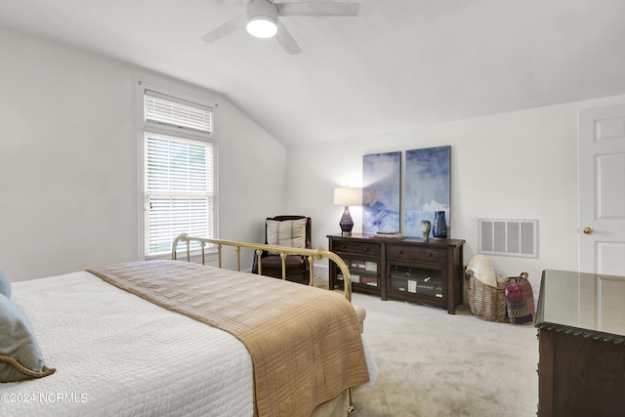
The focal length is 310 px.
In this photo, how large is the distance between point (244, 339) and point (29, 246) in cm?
264

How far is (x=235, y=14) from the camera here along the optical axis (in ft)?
8.20

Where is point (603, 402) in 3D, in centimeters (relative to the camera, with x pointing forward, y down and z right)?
(87, 54, 80)

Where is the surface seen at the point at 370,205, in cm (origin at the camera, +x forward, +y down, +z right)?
(414, -4, 77)

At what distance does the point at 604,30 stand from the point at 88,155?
438 cm

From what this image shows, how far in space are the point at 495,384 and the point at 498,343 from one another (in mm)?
661

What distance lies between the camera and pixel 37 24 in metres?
2.52

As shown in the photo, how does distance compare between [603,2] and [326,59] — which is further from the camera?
[326,59]

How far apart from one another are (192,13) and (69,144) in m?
1.61

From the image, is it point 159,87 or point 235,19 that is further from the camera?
point 159,87

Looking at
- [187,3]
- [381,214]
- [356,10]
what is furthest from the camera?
[381,214]

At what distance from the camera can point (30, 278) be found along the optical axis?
263cm

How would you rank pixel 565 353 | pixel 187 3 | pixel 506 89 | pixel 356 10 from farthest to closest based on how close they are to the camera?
pixel 506 89, pixel 187 3, pixel 356 10, pixel 565 353

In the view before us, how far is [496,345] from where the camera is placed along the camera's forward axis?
97.0 inches

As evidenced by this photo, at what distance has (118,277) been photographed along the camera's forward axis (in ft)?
6.32

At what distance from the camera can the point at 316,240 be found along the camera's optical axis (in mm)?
4734

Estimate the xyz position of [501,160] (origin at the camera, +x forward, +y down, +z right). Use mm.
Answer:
(3301, -504, 1991)

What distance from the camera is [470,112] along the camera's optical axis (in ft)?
11.1

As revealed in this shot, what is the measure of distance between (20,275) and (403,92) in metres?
3.90

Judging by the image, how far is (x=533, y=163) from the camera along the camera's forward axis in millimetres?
3131

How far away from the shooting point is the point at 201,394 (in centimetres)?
92

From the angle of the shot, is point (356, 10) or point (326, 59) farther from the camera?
point (326, 59)

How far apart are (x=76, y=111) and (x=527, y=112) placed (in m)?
4.33
